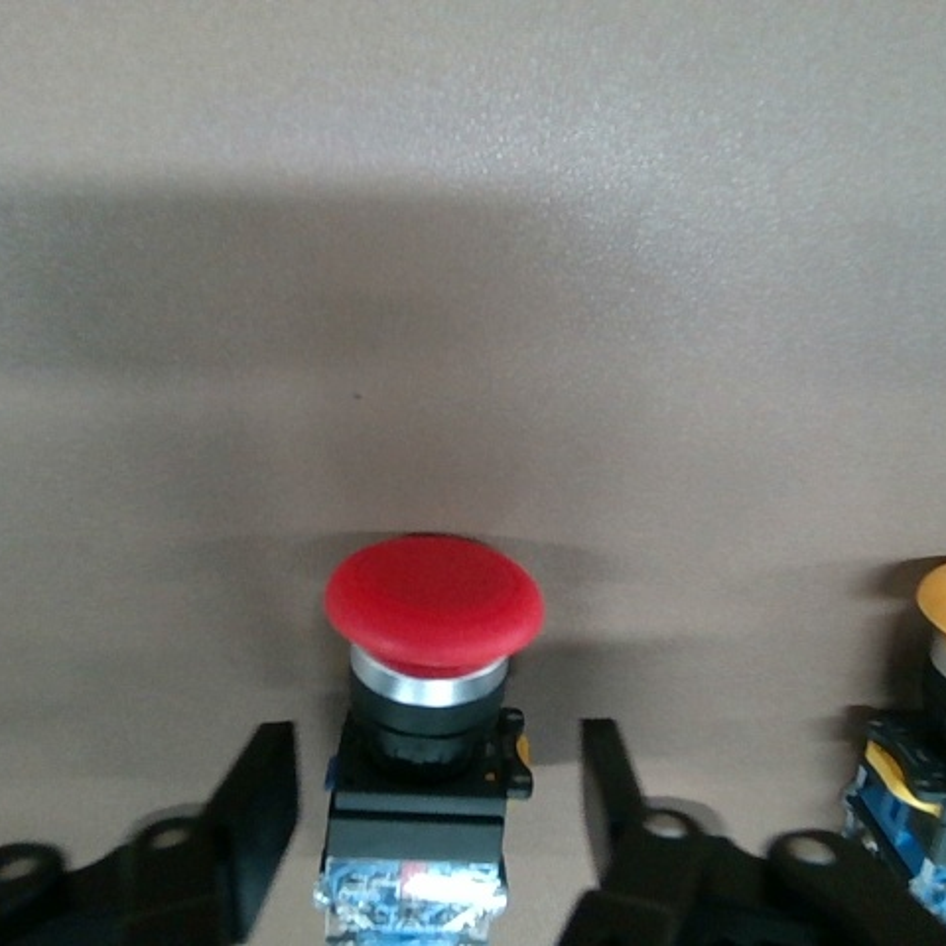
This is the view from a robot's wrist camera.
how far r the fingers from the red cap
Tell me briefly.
Measured at the fingertips, my distance to the red cap is 2.0 inches.
